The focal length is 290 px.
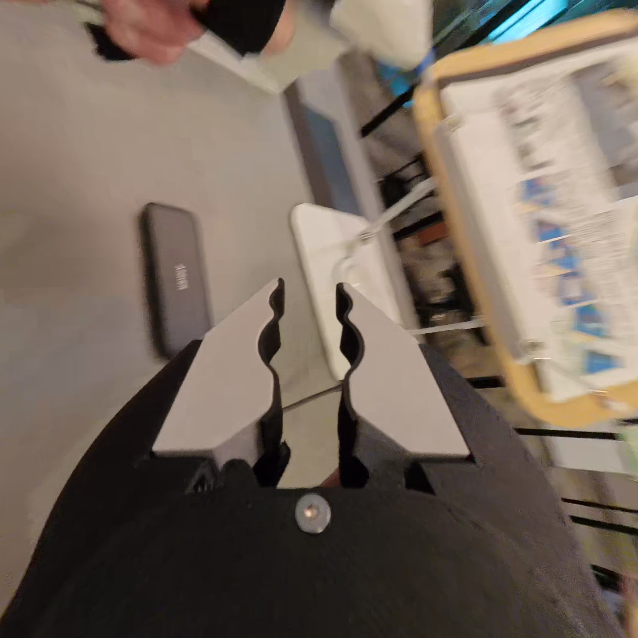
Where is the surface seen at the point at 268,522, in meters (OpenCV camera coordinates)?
(-0.008, 0.034, 0.049)

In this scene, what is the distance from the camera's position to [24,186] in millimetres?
172

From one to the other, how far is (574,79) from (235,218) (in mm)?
331

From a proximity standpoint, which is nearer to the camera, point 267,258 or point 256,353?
point 256,353

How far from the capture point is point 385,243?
0.492m

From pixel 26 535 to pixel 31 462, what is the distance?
3.4 cm

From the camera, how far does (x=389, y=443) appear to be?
0.066 metres

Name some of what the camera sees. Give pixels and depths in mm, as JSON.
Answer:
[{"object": "dark grey hub", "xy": [175, 277], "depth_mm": 219}]

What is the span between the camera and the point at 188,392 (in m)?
0.075

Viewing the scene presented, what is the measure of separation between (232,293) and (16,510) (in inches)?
7.10

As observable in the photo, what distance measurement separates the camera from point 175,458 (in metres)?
0.061

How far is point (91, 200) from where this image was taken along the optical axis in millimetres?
197

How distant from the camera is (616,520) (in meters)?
4.788

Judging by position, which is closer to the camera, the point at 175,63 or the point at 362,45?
the point at 362,45

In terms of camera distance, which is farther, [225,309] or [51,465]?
[225,309]

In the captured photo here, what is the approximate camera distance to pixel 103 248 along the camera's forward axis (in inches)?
7.68

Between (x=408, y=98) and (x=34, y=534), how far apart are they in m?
1.917

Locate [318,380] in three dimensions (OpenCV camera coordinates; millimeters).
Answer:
(-1, 65, 306)
